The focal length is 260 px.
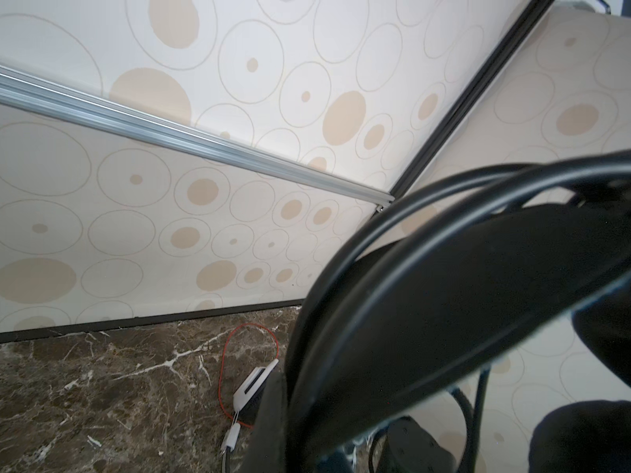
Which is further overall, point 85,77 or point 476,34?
point 476,34

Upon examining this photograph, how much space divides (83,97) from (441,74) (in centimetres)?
67.1

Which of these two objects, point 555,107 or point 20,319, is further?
point 555,107

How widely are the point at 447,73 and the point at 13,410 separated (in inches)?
39.10

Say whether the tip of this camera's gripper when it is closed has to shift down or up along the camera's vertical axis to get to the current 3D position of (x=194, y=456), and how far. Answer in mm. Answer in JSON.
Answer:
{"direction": "down", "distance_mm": 313}

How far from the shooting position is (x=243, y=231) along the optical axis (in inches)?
24.00

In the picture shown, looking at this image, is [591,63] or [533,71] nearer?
[591,63]

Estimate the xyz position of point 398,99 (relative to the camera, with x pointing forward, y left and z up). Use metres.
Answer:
(0.601, -0.179, 0.281)

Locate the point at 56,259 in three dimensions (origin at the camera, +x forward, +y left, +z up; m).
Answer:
(0.414, 0.444, -0.036)

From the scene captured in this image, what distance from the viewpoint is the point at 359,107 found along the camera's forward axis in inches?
21.83

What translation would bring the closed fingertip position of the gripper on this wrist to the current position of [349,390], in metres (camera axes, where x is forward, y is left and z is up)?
(-0.032, -0.017, 0.018)

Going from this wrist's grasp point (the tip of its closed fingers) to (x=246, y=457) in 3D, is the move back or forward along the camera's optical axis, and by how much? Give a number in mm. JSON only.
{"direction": "back", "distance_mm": 37}

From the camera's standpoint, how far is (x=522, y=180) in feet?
0.22

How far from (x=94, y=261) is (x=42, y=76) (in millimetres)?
297

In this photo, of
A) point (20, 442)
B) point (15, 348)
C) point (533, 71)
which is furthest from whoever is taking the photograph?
point (533, 71)

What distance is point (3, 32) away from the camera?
242mm

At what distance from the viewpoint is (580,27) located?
1.923 ft

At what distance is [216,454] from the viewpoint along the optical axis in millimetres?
471

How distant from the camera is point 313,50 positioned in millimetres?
427

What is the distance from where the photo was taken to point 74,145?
1.090 feet

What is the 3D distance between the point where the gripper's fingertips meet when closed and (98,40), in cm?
40.6

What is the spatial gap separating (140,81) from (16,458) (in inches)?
20.36

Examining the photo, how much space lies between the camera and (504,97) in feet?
2.18

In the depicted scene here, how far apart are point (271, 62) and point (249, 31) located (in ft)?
0.17

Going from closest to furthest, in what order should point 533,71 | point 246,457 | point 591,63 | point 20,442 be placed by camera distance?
point 246,457 → point 20,442 → point 591,63 → point 533,71

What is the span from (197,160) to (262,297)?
0.49 m

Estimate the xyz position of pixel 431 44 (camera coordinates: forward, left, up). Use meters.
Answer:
(0.549, -0.227, 0.357)
